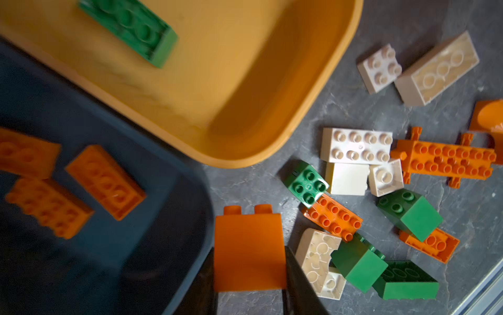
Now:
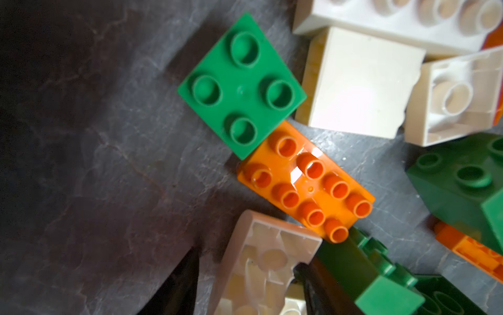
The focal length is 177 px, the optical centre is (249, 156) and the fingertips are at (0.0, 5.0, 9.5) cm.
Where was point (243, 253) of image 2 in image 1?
[309, 247]
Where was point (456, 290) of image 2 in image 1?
[417, 267]
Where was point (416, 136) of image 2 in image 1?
[374, 192]
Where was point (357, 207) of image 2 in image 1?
[354, 224]
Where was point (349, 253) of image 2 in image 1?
[353, 245]
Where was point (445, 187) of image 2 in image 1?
[390, 213]
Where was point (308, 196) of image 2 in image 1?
[333, 220]
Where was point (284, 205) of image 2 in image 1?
[323, 225]
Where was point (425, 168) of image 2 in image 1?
[382, 204]
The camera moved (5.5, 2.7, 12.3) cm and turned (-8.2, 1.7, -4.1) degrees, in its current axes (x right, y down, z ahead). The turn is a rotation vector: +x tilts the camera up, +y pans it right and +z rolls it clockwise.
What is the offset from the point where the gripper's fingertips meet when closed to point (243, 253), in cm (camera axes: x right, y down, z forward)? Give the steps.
Same point in image 1: (309, 247)
Lens distortion: small
With the camera's turn undone = (309, 247) rotated by (8.2, -1.7, 4.1) degrees = (294, 220)
Shift in x = 294 - 243 = 51 px
Pixels from centre = 294 - 249 = 45 px
Depth = (focal length * move right - pixels from centre * move ahead) / shift = (177 * 5.5 - 45 * 12.3) / 51 = (973.5 - 553.5) / 51 = 420 / 51 = 8.2 cm
Right of the camera ~ -0.3 cm
Down from the camera ~ 4.2 cm
Offset = (right, down, depth) - fingertips = (-0.3, 4.2, 8.2) - (0.0, 5.0, 9.5) = (-0.3, -0.8, -1.3) cm
If I closed now, would that point be between the fingertips? maybe
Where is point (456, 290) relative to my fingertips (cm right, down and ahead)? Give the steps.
Same point in image 1: (417, 267)
Lens distortion: small
With the camera's turn undone = (417, 267) rotated by (8.2, -1.7, 4.1) degrees = (389, 242)
Shift in x = 389 - 456 = -67 px
Pixels from centre = 389 - 249 = 140 px
Depth = (focal length * move right - pixels from centre * move ahead) / shift = (177 * 5.5 - 140 * 12.3) / (-67) = (973.5 - 1722) / (-67) = -748.5 / (-67) = 11.2 cm
Right of the camera ~ 13.2 cm
Down from the camera ~ 8.0 cm
Offset = (right, down, depth) - fingertips = (13.2, 8.0, 11.2) - (0.0, 5.0, 9.5) = (13.2, 3.0, 1.7) cm
If I closed now, would that point be between the fingertips? no
